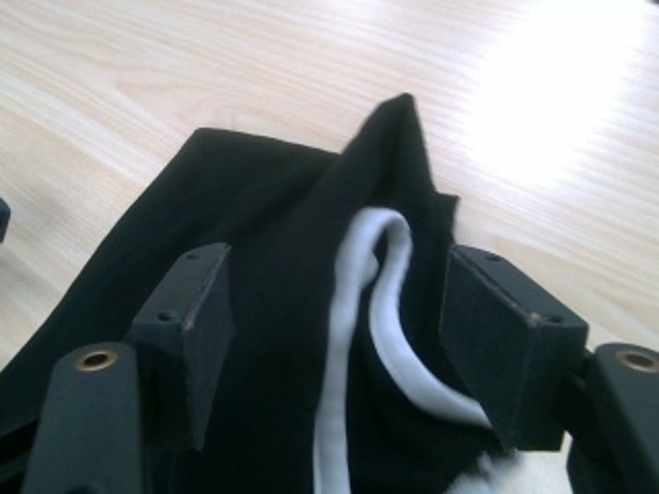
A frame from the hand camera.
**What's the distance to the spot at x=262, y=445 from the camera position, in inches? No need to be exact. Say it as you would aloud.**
six inches

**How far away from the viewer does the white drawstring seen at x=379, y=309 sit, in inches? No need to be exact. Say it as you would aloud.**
seven inches

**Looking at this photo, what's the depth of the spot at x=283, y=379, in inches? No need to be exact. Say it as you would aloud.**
seven inches

